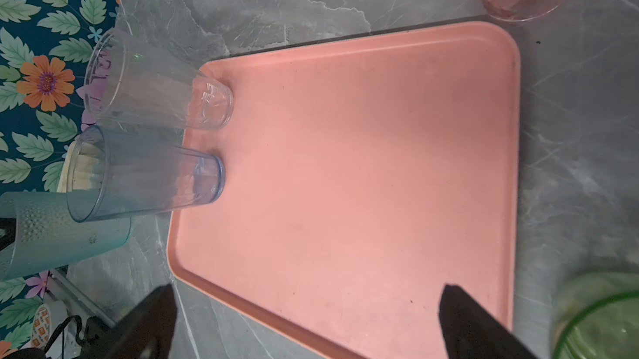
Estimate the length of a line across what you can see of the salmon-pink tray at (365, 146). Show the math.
Real size ≈ 31.1 cm
Opposite edges: (212, 203), (515, 214)
Size in the image = √((515 - 212)² + (214 - 203)²) = 303 px
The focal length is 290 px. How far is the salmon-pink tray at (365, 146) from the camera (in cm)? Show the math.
Depth = focal length · real size / size in the image = 290 · 31.1 / 303 = 29.8 cm
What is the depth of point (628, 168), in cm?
17.9
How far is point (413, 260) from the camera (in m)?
0.237
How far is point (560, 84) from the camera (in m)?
0.203
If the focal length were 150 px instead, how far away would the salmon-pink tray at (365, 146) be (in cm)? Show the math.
Depth = focal length · real size / size in the image = 150 · 31.1 / 303 = 15.4 cm
